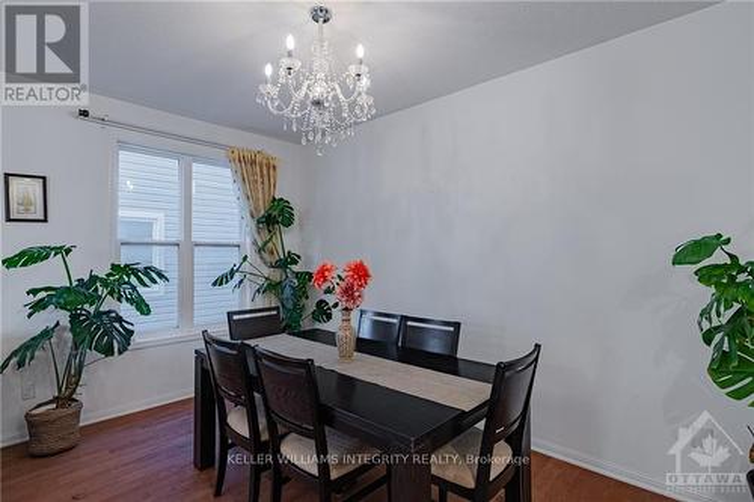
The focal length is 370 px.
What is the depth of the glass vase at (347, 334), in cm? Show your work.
Endpoints: (346, 307), (346, 360)
Actual span ~ 29.9 cm
Apparent span = 360 - 307 = 53 px
Distance = focal length * actual span / apparent span = 370 * 29.9 / 53 = 208.7 cm
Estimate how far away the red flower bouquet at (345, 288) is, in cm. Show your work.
Endpoints: (312, 280), (371, 280)
Actual span ~ 33.1 cm
Apparent span = 371 - 312 = 59 px
Distance = focal length * actual span / apparent span = 370 * 33.1 / 59 = 207.6 cm
